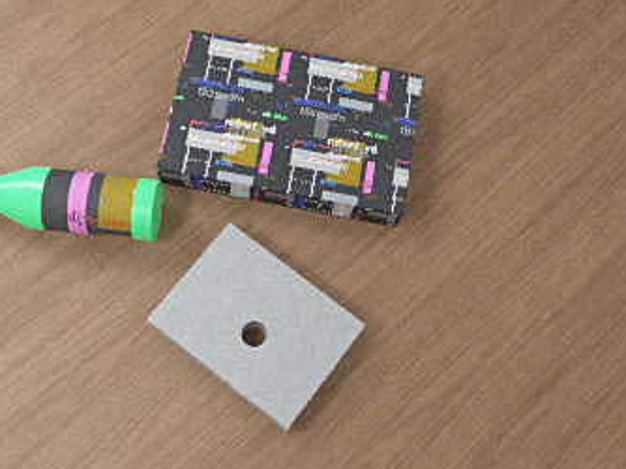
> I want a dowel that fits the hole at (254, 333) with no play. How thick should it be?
2.0 cm
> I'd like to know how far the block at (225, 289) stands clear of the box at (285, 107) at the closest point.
3.1 cm
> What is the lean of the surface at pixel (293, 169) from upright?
90°
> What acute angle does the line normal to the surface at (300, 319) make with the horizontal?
90°
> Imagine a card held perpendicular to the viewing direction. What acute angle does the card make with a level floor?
19°
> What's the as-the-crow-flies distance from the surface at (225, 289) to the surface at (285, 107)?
16.1 cm
